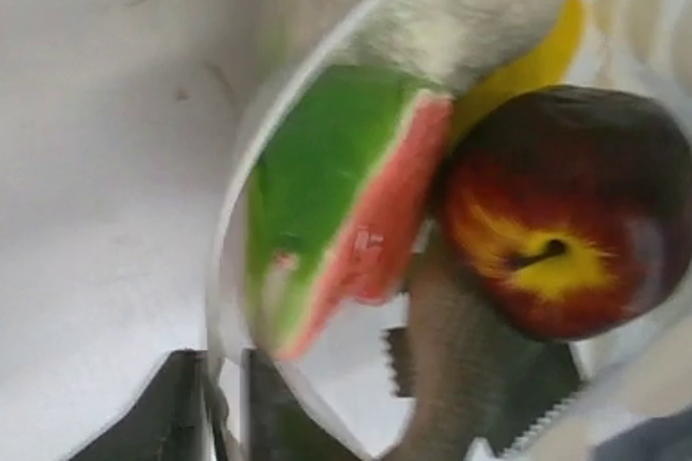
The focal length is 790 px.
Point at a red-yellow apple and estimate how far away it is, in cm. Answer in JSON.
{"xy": [567, 182], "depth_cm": 19.5}
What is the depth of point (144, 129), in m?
0.293
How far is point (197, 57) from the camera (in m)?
0.291
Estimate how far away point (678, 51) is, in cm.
30.3
